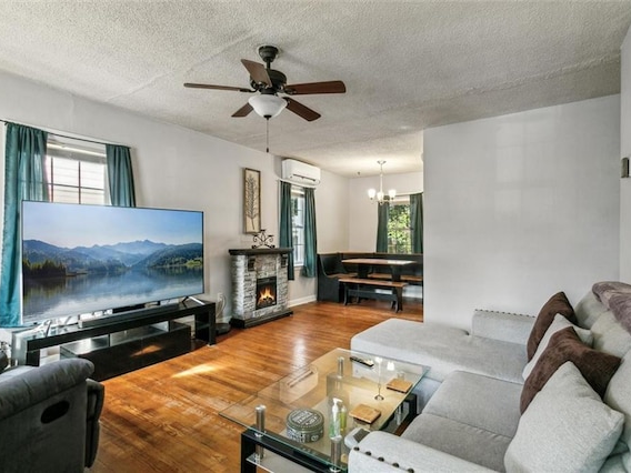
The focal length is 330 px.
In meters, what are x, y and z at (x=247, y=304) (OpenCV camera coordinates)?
(-1.01, 1.00, 4.76)

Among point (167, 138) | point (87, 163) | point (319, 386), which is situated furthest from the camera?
point (167, 138)

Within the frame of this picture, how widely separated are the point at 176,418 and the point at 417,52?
10.7 ft

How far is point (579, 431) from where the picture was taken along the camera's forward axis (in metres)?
0.94

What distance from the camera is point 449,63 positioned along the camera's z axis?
8.88 ft

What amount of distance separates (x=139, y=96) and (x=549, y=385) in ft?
12.7

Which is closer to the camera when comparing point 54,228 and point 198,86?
point 198,86

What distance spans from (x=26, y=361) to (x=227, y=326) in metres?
2.18

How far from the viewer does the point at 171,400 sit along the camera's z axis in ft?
8.51

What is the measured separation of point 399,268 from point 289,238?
2.15 meters

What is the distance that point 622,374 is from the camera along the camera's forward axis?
1131 mm

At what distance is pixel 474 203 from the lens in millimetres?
4066

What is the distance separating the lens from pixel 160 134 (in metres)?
4.00

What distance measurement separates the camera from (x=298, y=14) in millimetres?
2060

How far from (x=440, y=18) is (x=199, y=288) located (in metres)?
3.52

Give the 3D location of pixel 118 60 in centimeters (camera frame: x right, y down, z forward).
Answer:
(-159, -141, 258)

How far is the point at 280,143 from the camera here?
5.02m

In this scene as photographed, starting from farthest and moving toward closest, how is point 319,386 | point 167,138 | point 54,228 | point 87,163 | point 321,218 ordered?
point 321,218 > point 167,138 > point 87,163 > point 54,228 > point 319,386

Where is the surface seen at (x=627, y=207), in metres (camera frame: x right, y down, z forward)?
(2.18, -0.21, 2.35)

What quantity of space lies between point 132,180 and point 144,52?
5.23 ft

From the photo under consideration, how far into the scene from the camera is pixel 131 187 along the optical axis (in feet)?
11.8

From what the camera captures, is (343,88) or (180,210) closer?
(343,88)
